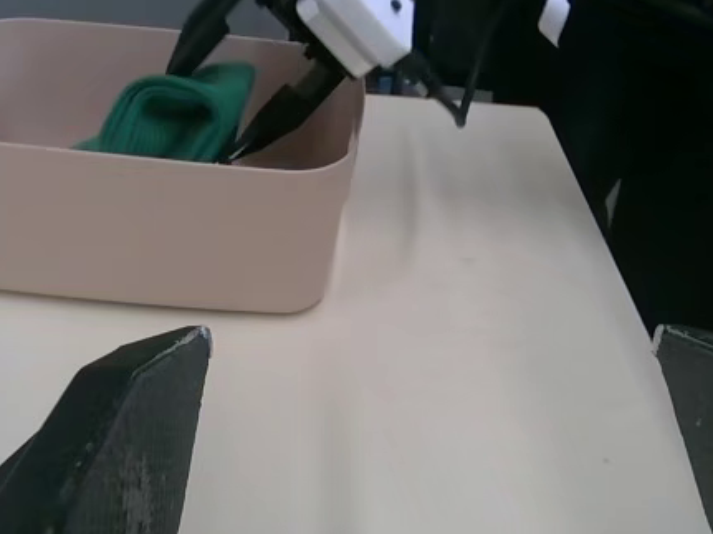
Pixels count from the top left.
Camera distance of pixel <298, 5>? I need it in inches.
11.5 inches
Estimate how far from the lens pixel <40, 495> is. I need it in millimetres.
58 millimetres
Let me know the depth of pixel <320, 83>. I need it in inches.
13.7 inches
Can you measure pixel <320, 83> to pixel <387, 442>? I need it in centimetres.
18.7 centimetres
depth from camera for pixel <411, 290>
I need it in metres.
0.391 metres
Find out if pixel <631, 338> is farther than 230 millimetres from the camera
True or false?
true
